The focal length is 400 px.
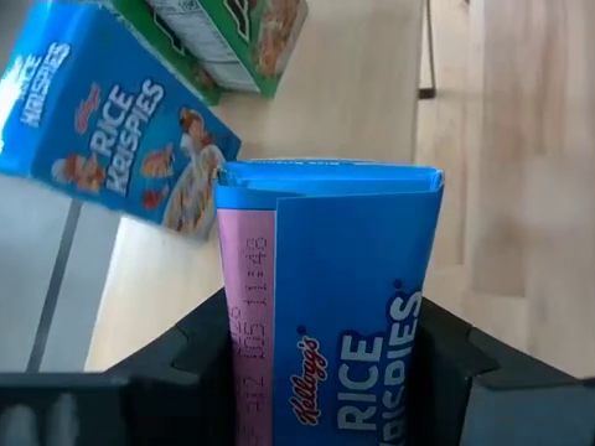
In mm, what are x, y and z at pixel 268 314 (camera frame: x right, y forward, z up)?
(-5, 69, -16)

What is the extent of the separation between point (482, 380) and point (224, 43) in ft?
0.674

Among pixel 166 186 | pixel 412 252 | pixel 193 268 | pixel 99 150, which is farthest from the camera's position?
pixel 193 268

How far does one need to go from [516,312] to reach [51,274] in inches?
72.05

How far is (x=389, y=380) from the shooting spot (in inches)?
2.83

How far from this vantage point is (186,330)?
71mm

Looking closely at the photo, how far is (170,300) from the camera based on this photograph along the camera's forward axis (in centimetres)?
24.6

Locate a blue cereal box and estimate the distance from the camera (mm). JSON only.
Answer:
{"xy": [103, 124], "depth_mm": 169}

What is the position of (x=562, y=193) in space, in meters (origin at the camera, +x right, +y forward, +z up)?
(0.207, 0.322, 0.023)

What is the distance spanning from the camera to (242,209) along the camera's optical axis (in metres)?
0.065

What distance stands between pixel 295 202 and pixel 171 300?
0.204 m

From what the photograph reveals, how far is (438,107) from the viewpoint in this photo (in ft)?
1.242

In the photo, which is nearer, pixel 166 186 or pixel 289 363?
pixel 289 363

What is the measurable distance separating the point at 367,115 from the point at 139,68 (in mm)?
126

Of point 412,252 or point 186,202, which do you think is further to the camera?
point 186,202

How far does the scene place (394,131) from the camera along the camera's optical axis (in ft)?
0.744

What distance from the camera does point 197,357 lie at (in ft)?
0.201

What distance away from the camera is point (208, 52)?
226 millimetres
